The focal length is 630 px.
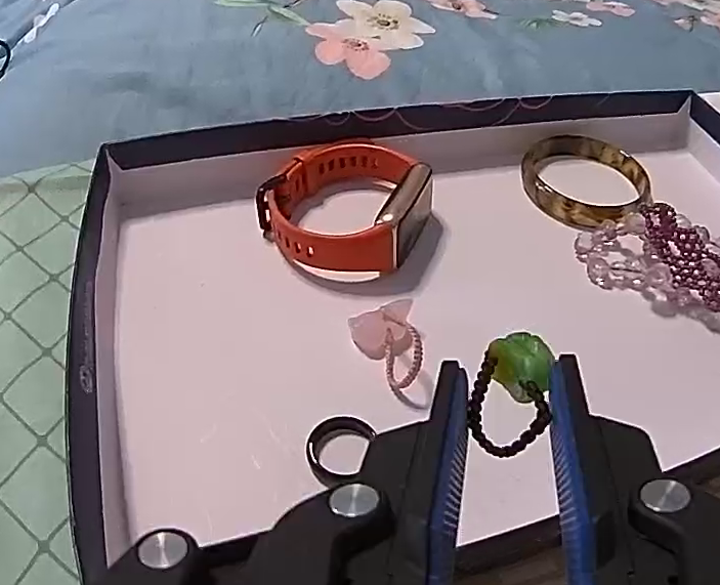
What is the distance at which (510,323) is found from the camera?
0.728 feet

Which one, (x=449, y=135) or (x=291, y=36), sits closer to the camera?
(x=449, y=135)

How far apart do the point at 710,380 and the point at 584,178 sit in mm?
122

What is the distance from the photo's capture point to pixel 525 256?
246 millimetres

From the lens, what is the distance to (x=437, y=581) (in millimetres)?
75

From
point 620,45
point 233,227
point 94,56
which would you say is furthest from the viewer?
point 620,45

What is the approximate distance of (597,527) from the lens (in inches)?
2.93

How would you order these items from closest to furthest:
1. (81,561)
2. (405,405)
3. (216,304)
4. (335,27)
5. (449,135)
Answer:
(81,561) < (405,405) < (216,304) < (449,135) < (335,27)

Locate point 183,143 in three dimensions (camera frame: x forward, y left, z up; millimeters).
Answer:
(253, 76, 59)

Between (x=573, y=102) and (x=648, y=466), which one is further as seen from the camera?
(x=573, y=102)

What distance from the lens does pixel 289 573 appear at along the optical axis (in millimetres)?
72

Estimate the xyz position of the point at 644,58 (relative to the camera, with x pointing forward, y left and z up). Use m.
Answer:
(0.558, -0.282, 0.235)

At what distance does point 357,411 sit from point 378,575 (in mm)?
122

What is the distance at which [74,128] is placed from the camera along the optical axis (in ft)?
1.33

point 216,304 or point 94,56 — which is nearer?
point 216,304

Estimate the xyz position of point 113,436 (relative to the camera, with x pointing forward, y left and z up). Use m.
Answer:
(0.185, 0.079, -0.046)

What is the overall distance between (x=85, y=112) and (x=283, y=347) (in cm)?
30.4

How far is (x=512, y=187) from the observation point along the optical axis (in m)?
0.28

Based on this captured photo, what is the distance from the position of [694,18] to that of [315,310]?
74.1 cm

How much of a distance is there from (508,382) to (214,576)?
0.242 feet

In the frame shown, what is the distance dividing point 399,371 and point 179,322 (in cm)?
8.0

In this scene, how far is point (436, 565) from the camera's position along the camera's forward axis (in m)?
0.08

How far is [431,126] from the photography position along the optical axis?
0.28 meters
